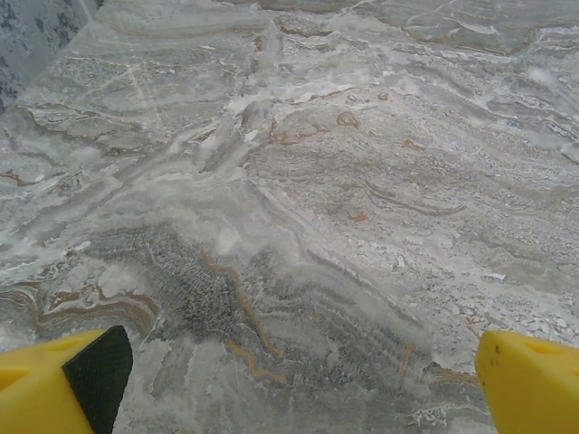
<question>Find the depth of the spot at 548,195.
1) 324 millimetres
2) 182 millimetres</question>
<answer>2)</answer>
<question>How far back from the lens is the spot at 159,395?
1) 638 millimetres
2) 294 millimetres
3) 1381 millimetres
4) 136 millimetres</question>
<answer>4)</answer>
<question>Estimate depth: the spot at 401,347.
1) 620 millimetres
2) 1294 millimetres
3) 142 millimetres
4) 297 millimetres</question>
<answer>3)</answer>
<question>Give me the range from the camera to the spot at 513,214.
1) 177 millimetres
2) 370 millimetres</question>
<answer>1)</answer>
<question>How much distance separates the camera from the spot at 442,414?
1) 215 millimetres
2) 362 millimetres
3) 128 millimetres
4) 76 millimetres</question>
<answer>3)</answer>
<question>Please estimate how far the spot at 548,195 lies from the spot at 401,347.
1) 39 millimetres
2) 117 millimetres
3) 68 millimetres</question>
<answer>2)</answer>
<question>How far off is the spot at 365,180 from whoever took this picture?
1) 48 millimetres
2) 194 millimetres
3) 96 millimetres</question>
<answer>2)</answer>
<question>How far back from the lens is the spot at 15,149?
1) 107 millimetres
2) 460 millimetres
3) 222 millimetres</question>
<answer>3)</answer>
